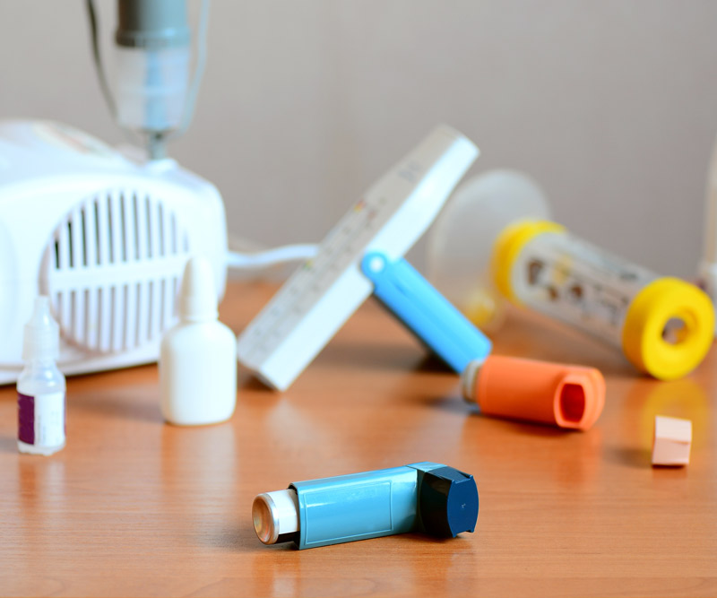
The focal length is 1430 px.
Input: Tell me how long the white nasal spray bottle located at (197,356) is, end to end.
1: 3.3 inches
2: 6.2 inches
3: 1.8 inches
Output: 1
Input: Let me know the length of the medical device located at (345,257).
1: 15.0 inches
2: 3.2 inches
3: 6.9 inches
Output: 3
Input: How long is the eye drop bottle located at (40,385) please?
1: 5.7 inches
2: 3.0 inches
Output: 2
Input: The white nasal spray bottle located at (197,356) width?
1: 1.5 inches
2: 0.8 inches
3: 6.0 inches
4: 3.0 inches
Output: 1
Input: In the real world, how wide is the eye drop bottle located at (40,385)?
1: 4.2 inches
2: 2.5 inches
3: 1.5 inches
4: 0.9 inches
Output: 4
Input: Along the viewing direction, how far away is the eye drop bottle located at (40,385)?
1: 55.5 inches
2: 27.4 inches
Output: 2
